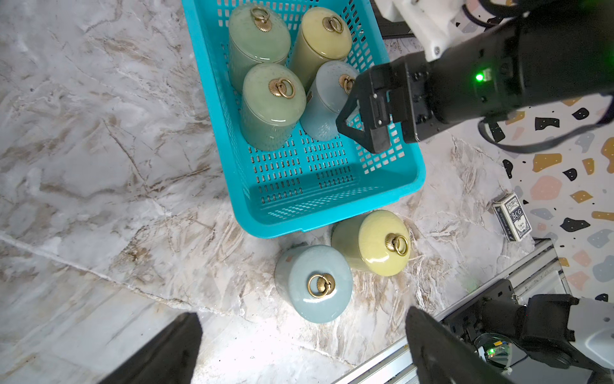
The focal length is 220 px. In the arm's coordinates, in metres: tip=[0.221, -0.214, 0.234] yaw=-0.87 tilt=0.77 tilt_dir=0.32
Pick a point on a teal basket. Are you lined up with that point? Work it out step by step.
Teal basket: at (305, 186)
Spot straight below the gripper: (248, 275)
Offset right in the image: about 0.082 m
Offset up in the image: about 0.126 m
Image right, in the arm's axes = (cos(yaw), sin(yaw)) = (cos(-0.87), sin(-0.87)) = (0.645, -0.764)
Image up, in the arm's axes = (-sin(yaw), cos(yaw)) = (0.764, 0.645)
Move = offset right * image right + offset up * image up = 0.082 * (0.645, -0.764) + 0.126 * (0.764, 0.645) = (0.149, 0.019) m
Goal = tip + move = (0.221, -0.214) + (0.149, 0.019) = (0.370, -0.195) m
Distance to move = sqrt(0.149^2 + 0.019^2) = 0.150 m
Lined up (within 0.02 m)? 0.150 >= 0.02, so no
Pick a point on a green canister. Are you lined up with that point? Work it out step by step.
Green canister: at (273, 92)
Spot straight below the gripper: (248, 275)
Offset right in the image: about 0.006 m
Offset up in the image: about 0.200 m
Image right, in the arm's axes = (cos(yaw), sin(yaw)) = (cos(-0.87), sin(-0.87)) = (0.645, -0.764)
Image up, in the arm's axes = (-sin(yaw), cos(yaw)) = (0.764, 0.645)
Move = offset right * image right + offset up * image up = 0.006 * (0.645, -0.764) + 0.200 * (0.764, 0.645) = (0.157, 0.124) m
Goal = tip + move = (0.221, -0.214) + (0.157, 0.124) = (0.378, -0.090) m
Distance to move = sqrt(0.157^2 + 0.124^2) = 0.200 m
Lined up (within 0.02 m)? 0.200 >= 0.02, so no
